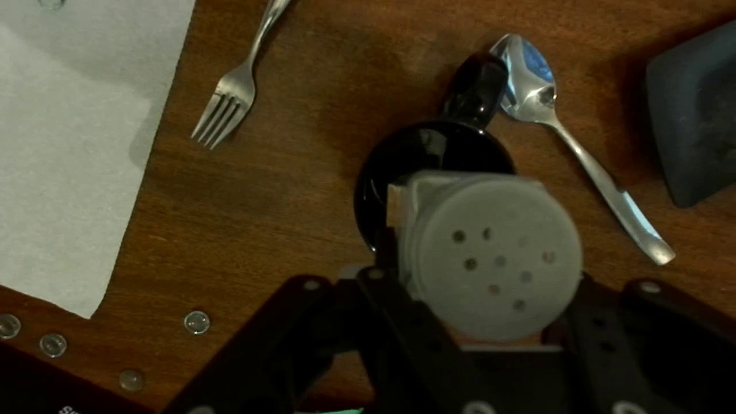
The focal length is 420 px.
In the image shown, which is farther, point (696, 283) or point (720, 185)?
point (696, 283)

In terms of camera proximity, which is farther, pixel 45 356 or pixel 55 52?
pixel 45 356

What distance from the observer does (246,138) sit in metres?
0.29

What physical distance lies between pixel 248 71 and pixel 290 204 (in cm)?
9.4

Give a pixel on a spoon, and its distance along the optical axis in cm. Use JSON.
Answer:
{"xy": [529, 75], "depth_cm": 26.6}

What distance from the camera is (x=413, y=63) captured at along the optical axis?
0.28 m

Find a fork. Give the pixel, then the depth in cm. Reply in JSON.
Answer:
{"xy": [236, 92], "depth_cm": 27.9}

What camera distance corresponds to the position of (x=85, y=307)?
0.32 metres

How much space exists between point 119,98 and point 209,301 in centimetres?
15.6

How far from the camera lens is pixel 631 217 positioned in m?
0.30

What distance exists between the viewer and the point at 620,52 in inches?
11.04

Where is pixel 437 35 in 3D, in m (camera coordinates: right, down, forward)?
(0.044, -0.113, 0.276)

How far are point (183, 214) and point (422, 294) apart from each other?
0.772ft

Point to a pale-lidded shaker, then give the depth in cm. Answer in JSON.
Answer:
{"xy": [498, 256], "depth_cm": 12.0}

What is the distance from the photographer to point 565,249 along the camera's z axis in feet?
0.39

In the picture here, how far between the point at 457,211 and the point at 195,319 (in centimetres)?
27.0

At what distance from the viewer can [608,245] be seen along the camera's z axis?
0.31 meters

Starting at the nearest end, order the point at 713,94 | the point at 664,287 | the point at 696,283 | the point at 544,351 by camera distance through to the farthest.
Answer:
the point at 544,351 < the point at 664,287 < the point at 713,94 < the point at 696,283

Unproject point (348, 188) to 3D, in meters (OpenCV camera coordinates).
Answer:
(-0.016, -0.014, 0.300)

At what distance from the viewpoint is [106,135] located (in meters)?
0.29
